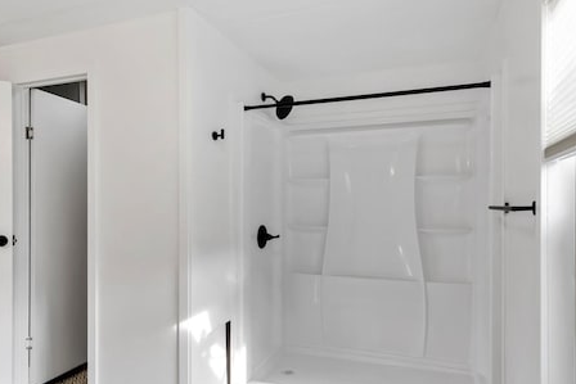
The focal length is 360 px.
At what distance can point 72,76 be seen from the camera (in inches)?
82.6

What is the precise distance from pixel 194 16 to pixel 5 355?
231 centimetres

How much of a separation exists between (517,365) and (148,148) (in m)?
1.96

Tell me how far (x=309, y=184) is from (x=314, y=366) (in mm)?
1426

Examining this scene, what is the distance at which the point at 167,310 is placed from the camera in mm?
1835

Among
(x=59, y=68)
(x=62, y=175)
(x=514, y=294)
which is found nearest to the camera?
(x=514, y=294)

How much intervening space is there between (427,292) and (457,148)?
1091mm

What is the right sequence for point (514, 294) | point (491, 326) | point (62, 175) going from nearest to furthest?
point (514, 294), point (491, 326), point (62, 175)

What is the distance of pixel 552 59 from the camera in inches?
42.9

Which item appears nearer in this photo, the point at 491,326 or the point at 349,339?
the point at 491,326

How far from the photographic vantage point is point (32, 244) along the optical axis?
93.1 inches

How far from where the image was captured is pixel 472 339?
251cm

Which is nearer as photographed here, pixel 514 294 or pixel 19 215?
pixel 514 294

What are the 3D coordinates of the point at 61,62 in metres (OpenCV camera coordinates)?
(-1.32, -0.75, 2.13)

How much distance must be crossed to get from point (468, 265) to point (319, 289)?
1145 mm

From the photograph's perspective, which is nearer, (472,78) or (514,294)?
(514,294)

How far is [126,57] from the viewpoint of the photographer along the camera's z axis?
1.97 metres

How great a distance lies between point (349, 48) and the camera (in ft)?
7.60

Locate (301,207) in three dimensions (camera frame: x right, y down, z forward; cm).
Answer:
(11, 14, 301)

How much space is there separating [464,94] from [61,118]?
112 inches

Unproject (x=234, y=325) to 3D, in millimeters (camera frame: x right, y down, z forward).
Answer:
(-334, 842, 2200)

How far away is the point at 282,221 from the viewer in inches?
116

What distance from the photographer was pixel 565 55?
100 centimetres
